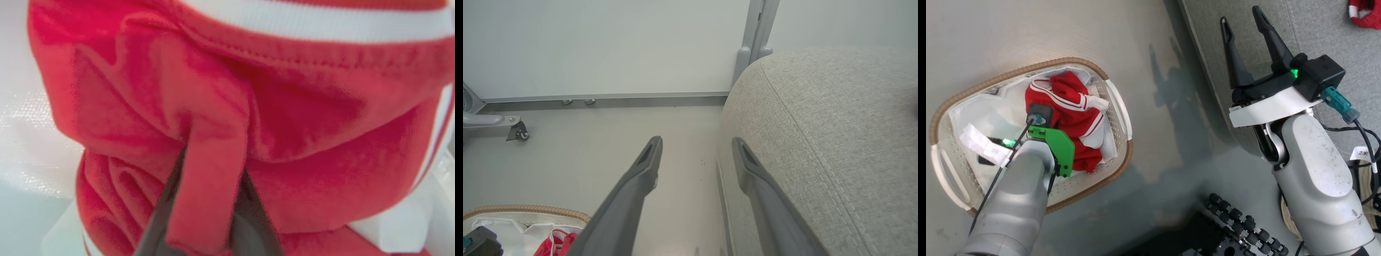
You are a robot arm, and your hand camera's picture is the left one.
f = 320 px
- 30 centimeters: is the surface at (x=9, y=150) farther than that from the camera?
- No
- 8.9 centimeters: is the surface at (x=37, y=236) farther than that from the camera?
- Yes
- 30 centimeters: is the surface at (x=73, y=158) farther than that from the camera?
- No
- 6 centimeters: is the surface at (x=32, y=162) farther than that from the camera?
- Yes
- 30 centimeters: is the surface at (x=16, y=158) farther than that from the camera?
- No
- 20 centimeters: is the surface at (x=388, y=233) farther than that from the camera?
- No
